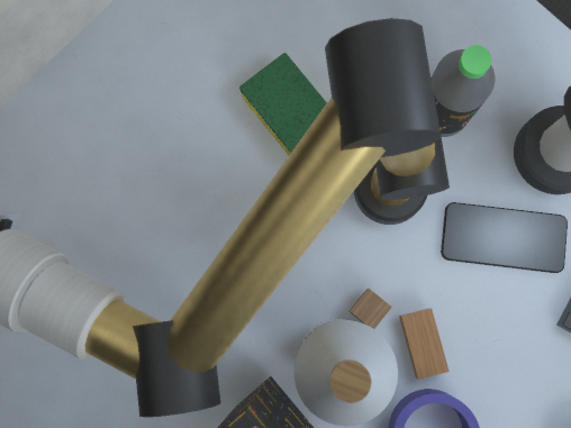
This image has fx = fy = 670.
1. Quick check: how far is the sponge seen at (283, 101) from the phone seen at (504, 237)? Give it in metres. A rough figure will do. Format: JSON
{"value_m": 0.31}
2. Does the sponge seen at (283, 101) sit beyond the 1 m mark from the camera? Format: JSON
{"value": false}
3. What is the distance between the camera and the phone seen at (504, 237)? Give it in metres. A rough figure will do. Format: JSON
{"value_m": 0.79}
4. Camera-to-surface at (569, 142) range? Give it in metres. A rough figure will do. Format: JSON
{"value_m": 0.70}
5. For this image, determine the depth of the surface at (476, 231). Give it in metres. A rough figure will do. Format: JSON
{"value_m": 0.79}
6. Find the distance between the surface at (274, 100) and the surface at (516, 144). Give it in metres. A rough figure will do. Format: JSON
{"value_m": 0.30}
